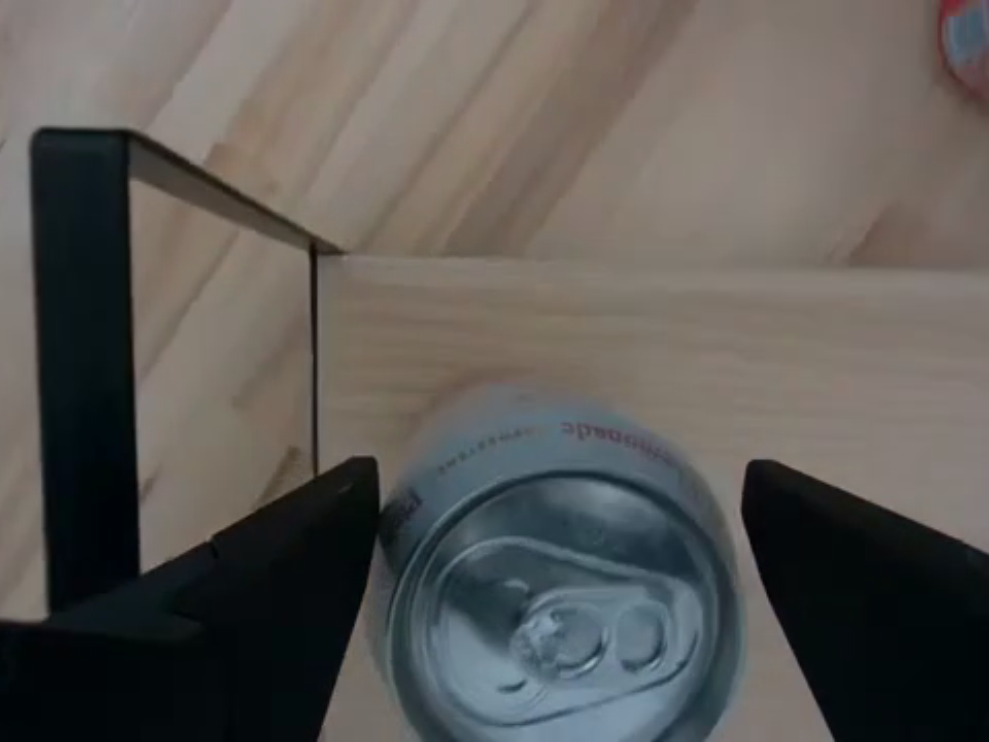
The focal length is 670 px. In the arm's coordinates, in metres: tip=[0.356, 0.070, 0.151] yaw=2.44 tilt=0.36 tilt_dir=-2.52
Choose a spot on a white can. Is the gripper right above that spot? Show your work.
White can: at (553, 606)
Spot straight below the gripper: (569, 493)
Error right in the picture ≈ -0.004 m
Error up in the picture ≈ -0.015 m
Picture right, in the arm's axes = (cos(yaw), sin(yaw)) = (cos(2.44), sin(2.44)) = (-0.764, 0.645)
Picture up, in the arm's axes = (-sin(yaw), cos(yaw)) = (-0.645, -0.764)
Move = error right * picture right + error up * picture up = -0.004 * (-0.764, 0.645) + (-0.015) * (-0.645, -0.764) = (0.013, 0.009) m
New position = tip + move = (0.356, 0.070) + (0.013, 0.009) = (0.369, 0.079) m
Distance to move = sqrt(0.013^2 + 0.009^2) = 0.016 m
Lined up (within 0.02 m)? 0.016 < 0.02, so yes
